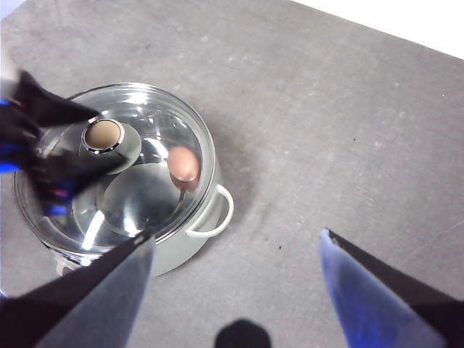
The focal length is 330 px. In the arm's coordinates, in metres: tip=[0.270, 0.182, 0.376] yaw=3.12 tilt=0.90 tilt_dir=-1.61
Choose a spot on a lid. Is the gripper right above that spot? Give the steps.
Lid: pixel (155, 191)
Going straight down, the gripper lands at: (228, 327)
Offset right in the image: about -0.119 m
Offset up in the image: about 0.188 m
Image right, in the arm's axes = (cos(yaw), sin(yaw)) = (cos(3.12), sin(3.12)) = (-1.000, 0.022)
Image up, in the arm's axes = (-sin(yaw), cos(yaw)) = (-0.022, -1.000)
Move = offset right * image right + offset up * image up = -0.119 * (-1.000, 0.022) + 0.188 * (-0.022, -1.000) = (0.115, -0.191) m
Target = tip + move = (0.270, 0.182) + (0.115, -0.191) = (0.385, -0.009) m
Length of the move = sqrt(0.115^2 + (-0.191)^2) = 0.223 m
Lined up (within 0.02 m)? 0.223 >= 0.02, so no
